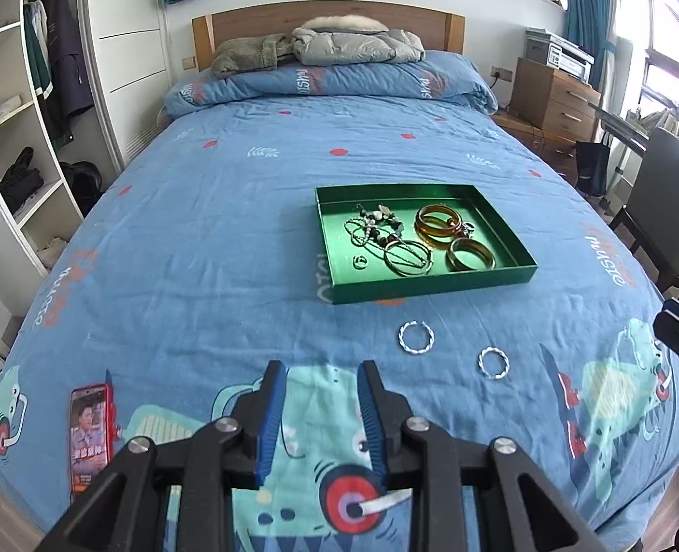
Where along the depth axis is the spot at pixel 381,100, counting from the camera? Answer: 1.067 m
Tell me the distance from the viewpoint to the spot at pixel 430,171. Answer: 0.605 m
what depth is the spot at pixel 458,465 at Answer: 0.060 m
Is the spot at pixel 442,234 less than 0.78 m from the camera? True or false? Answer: true
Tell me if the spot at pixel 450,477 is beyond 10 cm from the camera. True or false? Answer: false
